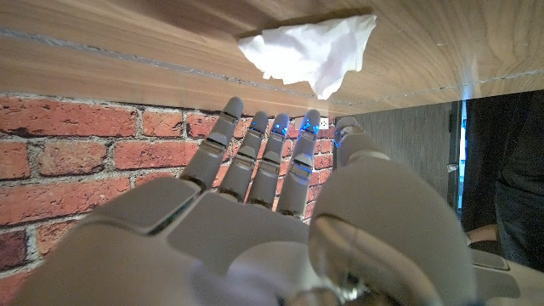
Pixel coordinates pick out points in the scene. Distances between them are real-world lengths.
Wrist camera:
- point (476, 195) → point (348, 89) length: 1433mm
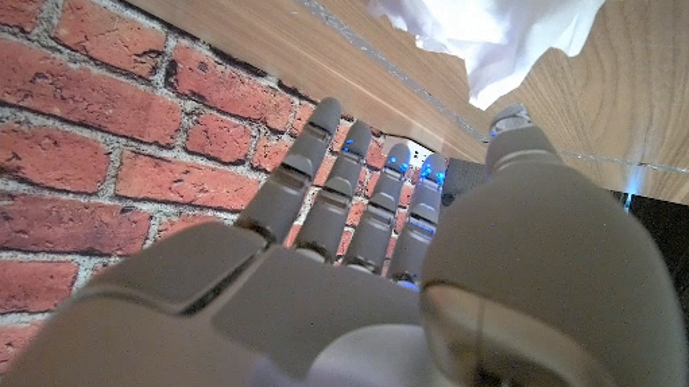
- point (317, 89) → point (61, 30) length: 283mm
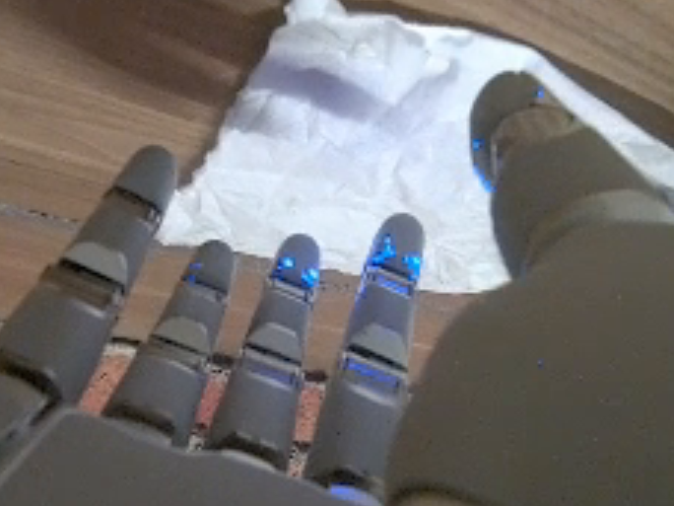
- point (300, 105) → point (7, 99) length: 99mm
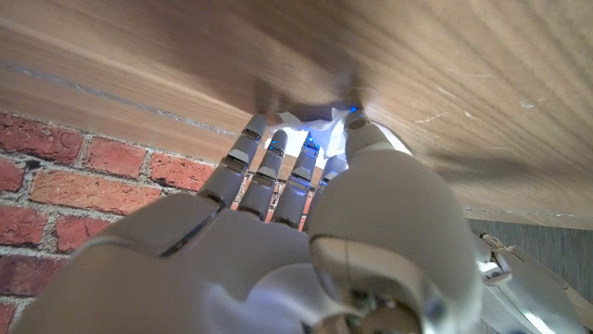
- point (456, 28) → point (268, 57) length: 79mm
